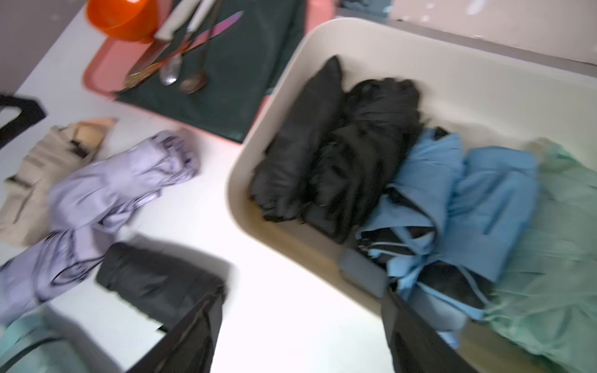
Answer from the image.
### From where this photo was taken, how far away is the spot at pixel (125, 103)?
33.0 centimetres.

### I'm checking: the spot at pixel (315, 60) further than 30 centimetres from the camera?
No.

### What's the camera's distance to the spot at pixel (244, 144)?
21.2 centimetres.

### What's the depth of the spot at pixel (181, 335) in this frame?
7.2 centimetres.

### Less than 9 centimetres between the lens and the spot at pixel (447, 280)?
No.

### What's the z-distance of the spot at pixel (443, 204) from the camera?
19.5 centimetres.

### Give me the depth of the spot at pixel (420, 306).
19.0 centimetres.

